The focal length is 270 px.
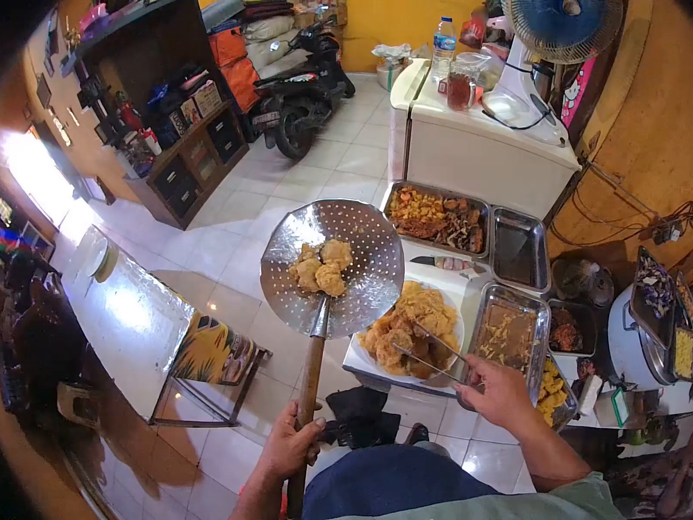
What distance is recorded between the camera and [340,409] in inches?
46.40

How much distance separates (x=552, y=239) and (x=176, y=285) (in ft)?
7.10

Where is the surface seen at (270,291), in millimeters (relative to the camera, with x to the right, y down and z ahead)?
(-134, 55, 452)

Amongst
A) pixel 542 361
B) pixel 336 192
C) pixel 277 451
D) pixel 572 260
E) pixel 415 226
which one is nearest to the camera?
pixel 277 451

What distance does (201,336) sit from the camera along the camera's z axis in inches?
32.75

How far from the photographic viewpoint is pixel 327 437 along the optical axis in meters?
1.10

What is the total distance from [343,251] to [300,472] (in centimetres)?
37.7

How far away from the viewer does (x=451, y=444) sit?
3.374 feet

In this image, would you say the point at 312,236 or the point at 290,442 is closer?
the point at 290,442

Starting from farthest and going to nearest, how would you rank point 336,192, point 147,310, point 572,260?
point 336,192 > point 147,310 > point 572,260

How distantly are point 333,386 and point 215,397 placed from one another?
2.323 ft

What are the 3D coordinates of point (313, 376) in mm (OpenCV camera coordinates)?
(-53, 178, 382)

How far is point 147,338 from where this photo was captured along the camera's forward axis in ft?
2.53

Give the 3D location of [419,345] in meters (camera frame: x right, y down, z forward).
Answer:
(0.135, 0.158, 0.465)

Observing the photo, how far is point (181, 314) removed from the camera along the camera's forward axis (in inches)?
31.41

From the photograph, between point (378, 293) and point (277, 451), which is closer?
point (277, 451)

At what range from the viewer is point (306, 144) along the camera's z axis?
2.12 metres

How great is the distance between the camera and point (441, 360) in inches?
18.75

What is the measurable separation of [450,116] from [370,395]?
1.20m

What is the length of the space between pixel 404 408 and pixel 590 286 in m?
1.01

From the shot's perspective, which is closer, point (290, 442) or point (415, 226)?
point (290, 442)

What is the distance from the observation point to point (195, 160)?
1758 millimetres

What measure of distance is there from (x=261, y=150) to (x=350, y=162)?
36.21 inches
